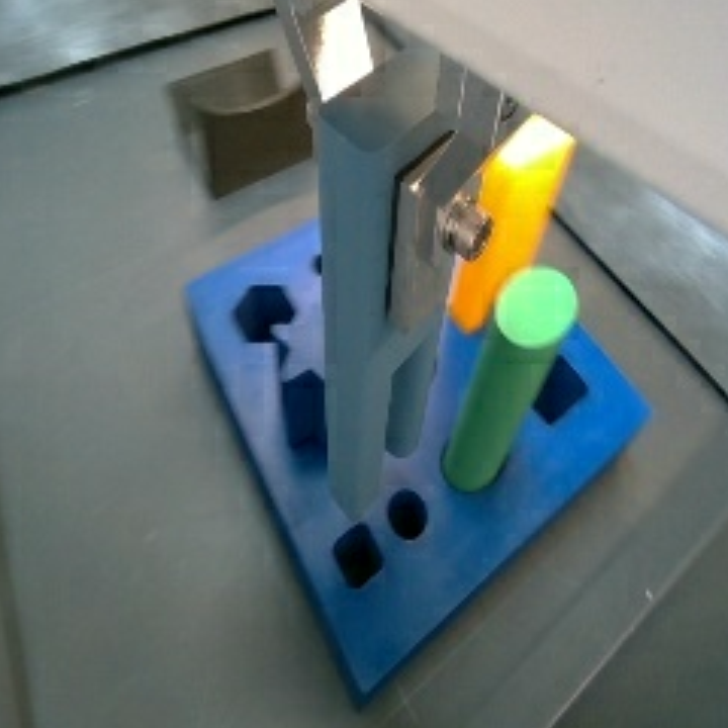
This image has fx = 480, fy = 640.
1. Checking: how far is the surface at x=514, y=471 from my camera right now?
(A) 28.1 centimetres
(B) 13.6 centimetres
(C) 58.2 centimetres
A
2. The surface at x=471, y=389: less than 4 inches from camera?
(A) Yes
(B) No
B
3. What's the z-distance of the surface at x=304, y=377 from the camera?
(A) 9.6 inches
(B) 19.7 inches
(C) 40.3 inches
A
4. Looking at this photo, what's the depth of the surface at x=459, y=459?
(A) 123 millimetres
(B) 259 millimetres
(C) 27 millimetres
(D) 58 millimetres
B
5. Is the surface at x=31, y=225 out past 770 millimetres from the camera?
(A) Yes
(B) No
B
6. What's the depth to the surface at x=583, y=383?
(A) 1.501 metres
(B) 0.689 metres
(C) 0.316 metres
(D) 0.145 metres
C
